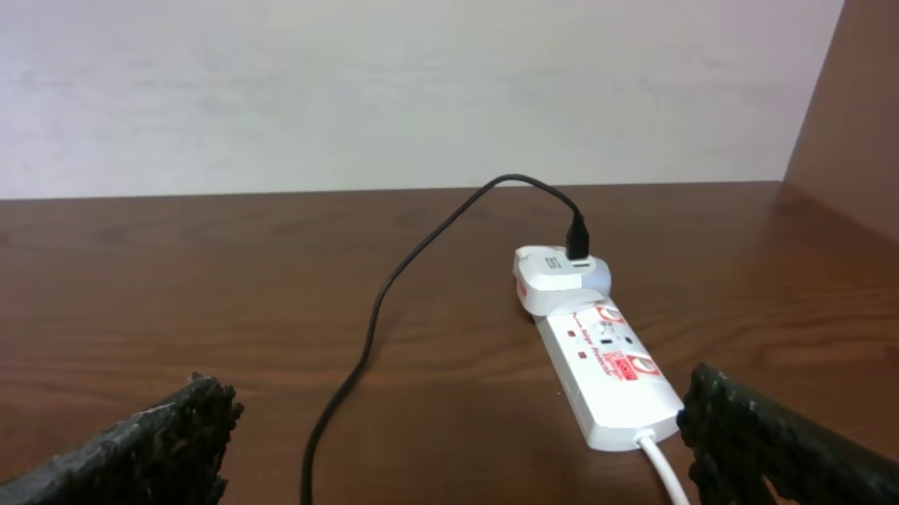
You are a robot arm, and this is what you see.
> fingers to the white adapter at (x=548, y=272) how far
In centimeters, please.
about 26.4cm
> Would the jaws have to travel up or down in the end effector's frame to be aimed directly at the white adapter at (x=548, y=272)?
down
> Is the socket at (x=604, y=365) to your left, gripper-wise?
nope
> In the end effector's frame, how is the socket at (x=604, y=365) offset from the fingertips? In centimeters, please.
10.5cm to the right / 12.4cm down / 17.2cm forward
